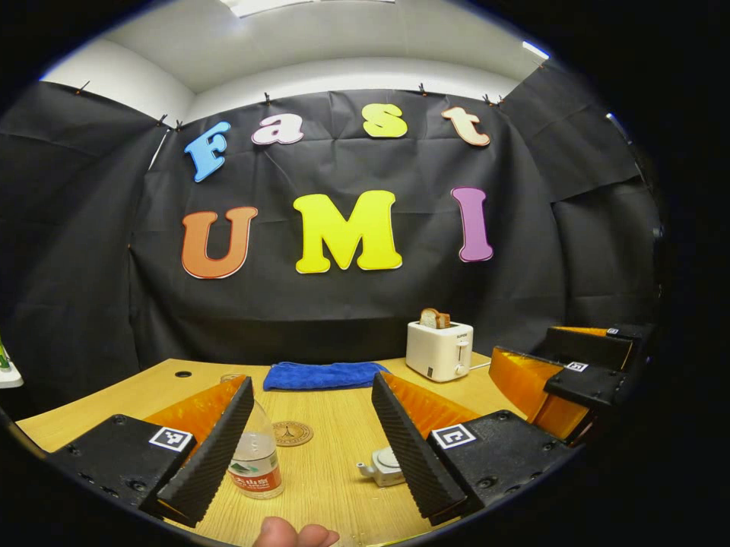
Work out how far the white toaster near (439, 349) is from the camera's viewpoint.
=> 53.0 cm.
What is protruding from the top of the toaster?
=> Slices of bread are protruding from the top of the toaster.
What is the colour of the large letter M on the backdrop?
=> The large letter M is yellow.
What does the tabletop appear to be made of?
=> Light-coloured wood or wood laminate
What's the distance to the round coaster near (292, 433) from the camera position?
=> 31.1 cm.
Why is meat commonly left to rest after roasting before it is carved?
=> Resting allows the meat to retain more of its juices when it is carved.
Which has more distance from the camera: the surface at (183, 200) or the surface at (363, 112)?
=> The surface at (363, 112).
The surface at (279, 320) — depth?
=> 68.0 cm.
